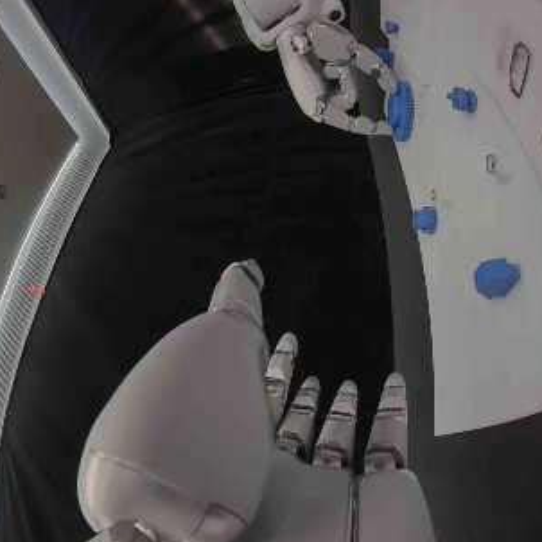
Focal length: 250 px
Is the spot at (x=131, y=137) set back farther from the camera than the spot at (x=69, y=277)?
Options: No | Yes
-> Yes
how far apart the spot at (x=79, y=255) and the spot at (x=334, y=200)
Options: 34 centimetres | 65 centimetres | 124 centimetres
-> 124 centimetres
Estimate the camera's range to the spot at (x=334, y=200).
Options: 73 centimetres | 109 centimetres | 238 centimetres | 161 centimetres
-> 73 centimetres
Measure how far the spot at (x=26, y=239) and the spot at (x=69, y=277) are from each other.
Options: 44 centimetres | 65 centimetres | 29 centimetres | 19 centimetres
-> 44 centimetres
Give me the direct distance from the spot at (x=131, y=137) to the spot at (x=205, y=92).
Options: 61 centimetres | 117 centimetres | 32 centimetres | 17 centimetres
-> 61 centimetres
